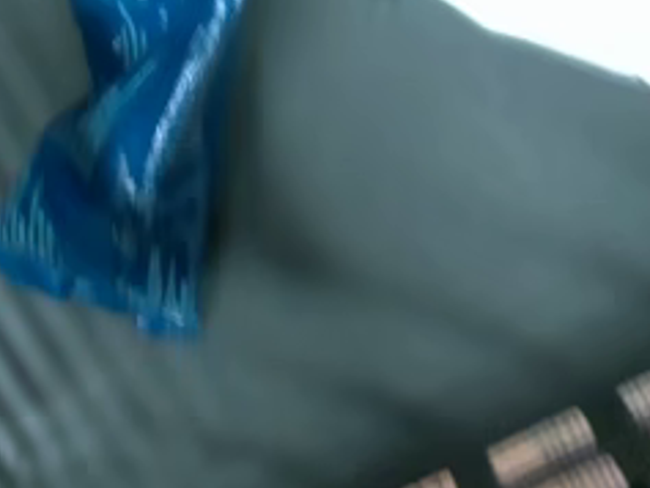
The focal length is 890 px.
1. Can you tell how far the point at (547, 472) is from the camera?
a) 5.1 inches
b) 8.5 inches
b
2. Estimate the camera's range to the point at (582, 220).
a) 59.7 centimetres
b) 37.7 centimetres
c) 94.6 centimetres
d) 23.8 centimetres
d
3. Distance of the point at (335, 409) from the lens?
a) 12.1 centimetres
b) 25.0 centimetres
b
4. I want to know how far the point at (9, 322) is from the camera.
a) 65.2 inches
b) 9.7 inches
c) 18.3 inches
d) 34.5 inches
b
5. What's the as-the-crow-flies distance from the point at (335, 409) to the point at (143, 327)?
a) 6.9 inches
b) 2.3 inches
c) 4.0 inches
b
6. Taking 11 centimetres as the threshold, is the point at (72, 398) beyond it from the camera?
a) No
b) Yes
b
